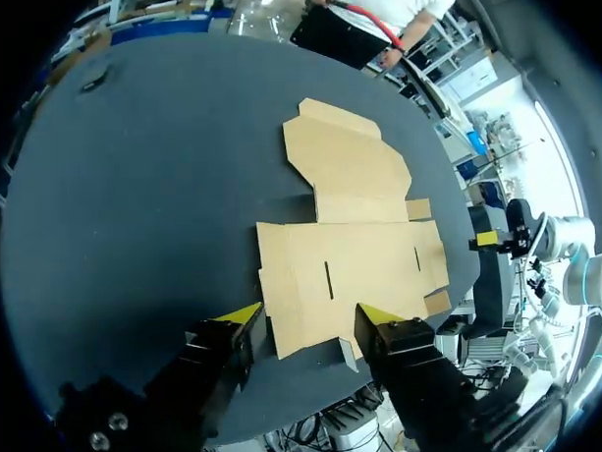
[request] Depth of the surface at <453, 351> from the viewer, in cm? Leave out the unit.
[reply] 106.0
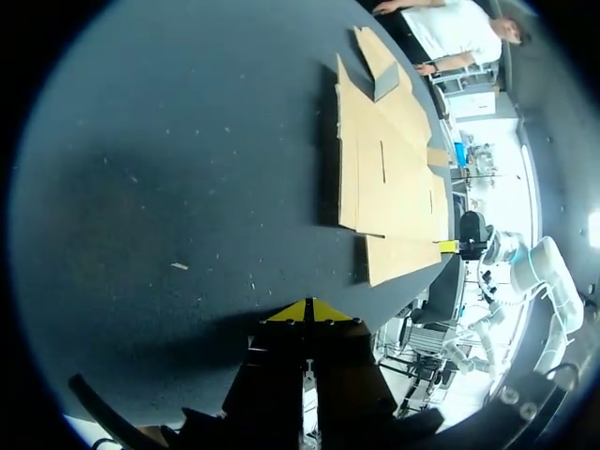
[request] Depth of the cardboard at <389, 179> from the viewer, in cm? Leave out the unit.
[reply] 17.6
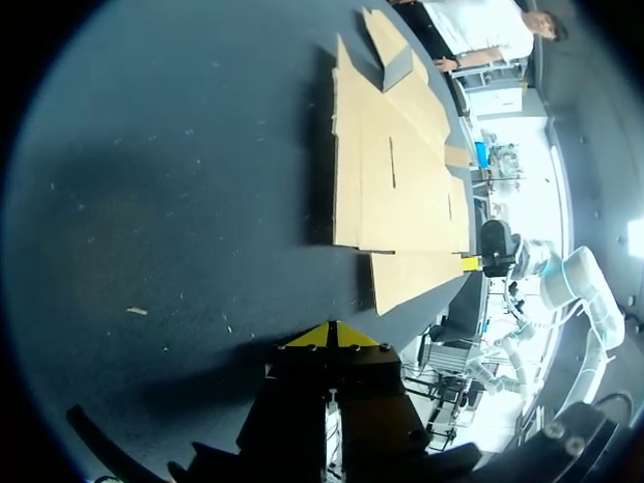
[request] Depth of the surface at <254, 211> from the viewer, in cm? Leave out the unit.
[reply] 7.9
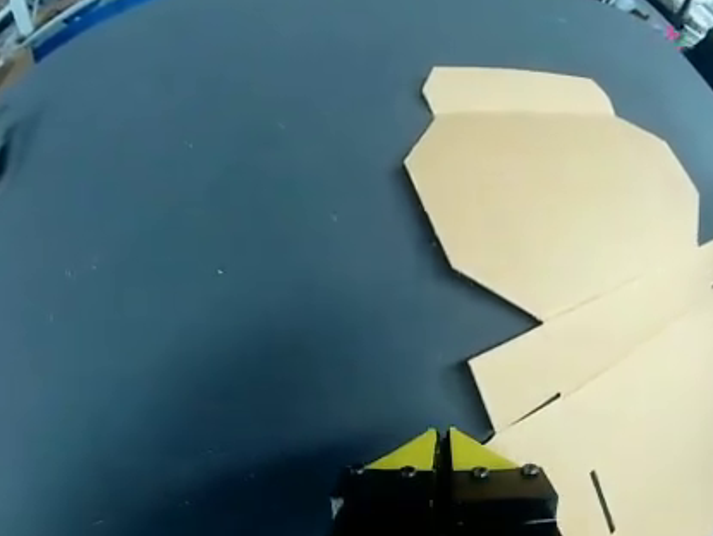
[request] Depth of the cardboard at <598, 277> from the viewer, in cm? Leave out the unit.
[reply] 17.9
